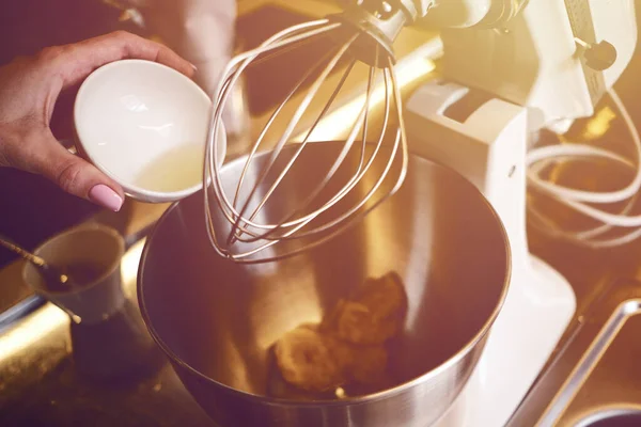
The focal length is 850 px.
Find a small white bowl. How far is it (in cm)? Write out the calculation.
Location: (145, 128)
Endpoints: (92, 73), (201, 187)
Size in pixels = √((201 - 92)² + (187 - 73)²) = 158 px
True size ≈ 9.3 cm
Depth = focal length × true size / size in pixels = 850 × 9.3 / 158 = 50.0 cm
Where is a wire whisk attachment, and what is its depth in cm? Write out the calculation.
Location: (288, 162)
Endpoints: (235, 261), (376, 45)
Size in pixels = √((376 - 235)² + (261 - 45)²) = 258 px
True size ≈ 15.4 cm
Depth = focal length × true size / size in pixels = 850 × 15.4 / 258 = 50.7 cm
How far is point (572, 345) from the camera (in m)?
0.54
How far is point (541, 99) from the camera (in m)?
0.49
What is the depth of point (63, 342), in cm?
54.2
